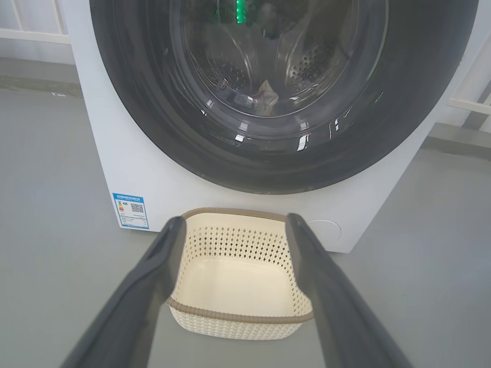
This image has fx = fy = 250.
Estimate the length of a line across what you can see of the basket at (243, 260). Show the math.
Real size ~ 22.9 cm
Edges: (237, 339), (248, 210)
Size in pixels = sqrt((248 - 237)**2 + (339 - 210)**2) = 129 px
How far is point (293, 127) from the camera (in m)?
0.421
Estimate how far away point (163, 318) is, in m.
0.457
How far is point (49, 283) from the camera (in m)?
0.478
